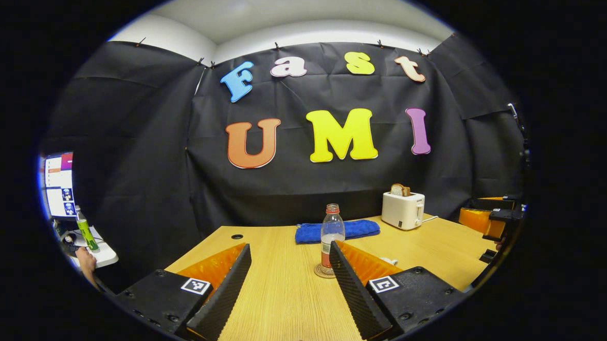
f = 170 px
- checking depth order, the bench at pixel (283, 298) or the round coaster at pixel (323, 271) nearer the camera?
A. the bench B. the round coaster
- A
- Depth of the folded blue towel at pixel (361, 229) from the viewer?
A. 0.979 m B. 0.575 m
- B
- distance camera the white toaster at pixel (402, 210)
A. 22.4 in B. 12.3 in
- A
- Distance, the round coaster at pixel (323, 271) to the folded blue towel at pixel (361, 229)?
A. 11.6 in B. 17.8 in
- A
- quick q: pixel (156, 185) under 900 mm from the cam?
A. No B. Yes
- B
